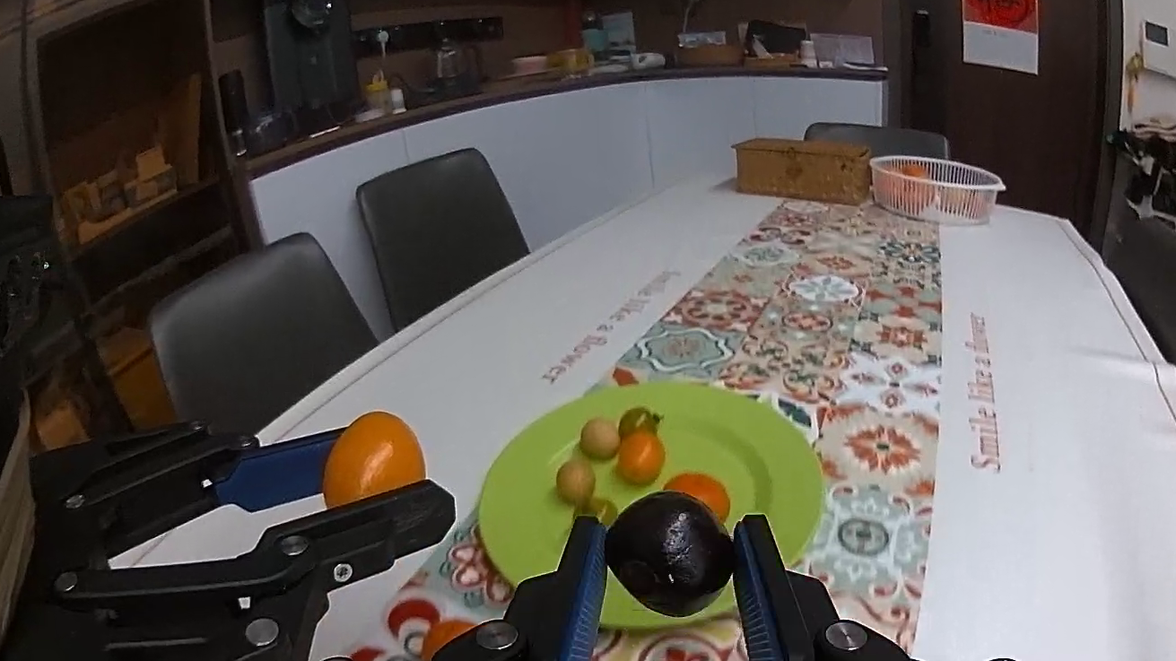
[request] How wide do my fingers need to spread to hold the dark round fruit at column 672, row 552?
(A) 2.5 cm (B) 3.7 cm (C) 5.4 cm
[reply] A
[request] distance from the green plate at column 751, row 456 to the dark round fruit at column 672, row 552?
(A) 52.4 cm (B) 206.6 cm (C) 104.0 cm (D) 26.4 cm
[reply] D
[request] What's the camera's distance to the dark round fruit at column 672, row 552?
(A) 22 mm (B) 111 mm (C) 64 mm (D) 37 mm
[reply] B
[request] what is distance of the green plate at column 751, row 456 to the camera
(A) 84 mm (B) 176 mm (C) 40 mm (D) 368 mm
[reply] D
